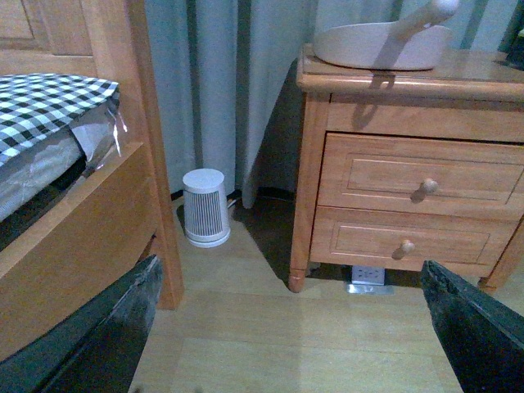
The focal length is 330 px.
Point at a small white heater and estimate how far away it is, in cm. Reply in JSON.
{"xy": [205, 207], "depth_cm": 84.6}
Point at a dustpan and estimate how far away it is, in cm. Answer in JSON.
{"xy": [381, 45], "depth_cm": 50.3}
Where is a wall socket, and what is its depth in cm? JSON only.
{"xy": [368, 274], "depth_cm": 80.5}
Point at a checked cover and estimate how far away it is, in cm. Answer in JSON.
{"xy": [45, 101], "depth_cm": 34.6}
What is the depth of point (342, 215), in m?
0.641
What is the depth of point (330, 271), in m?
0.833
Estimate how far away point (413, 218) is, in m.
0.624
